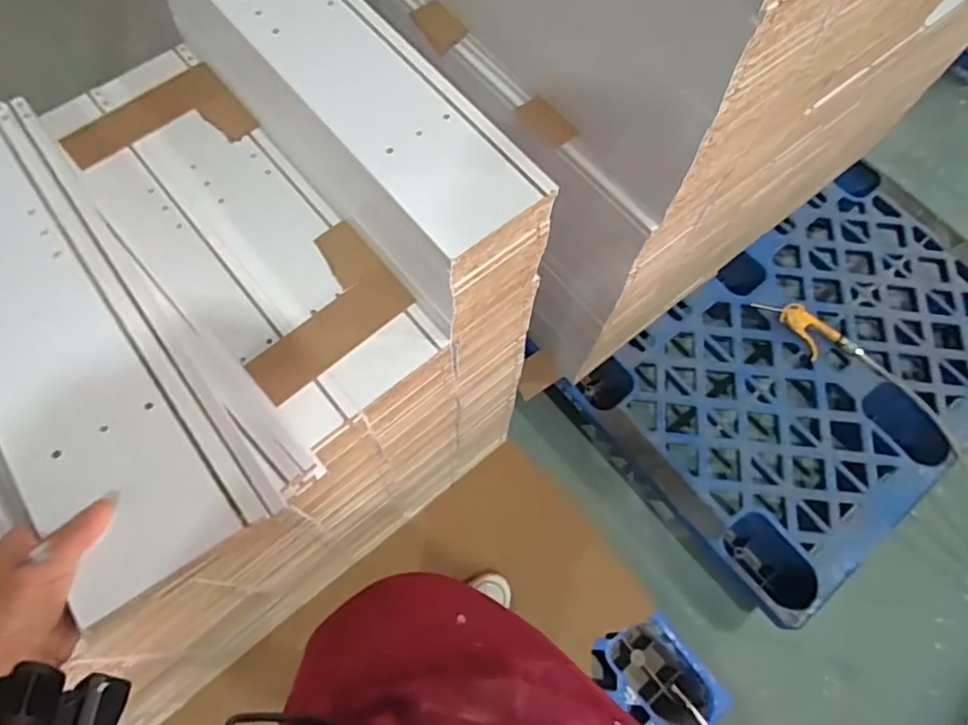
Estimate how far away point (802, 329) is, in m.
1.306
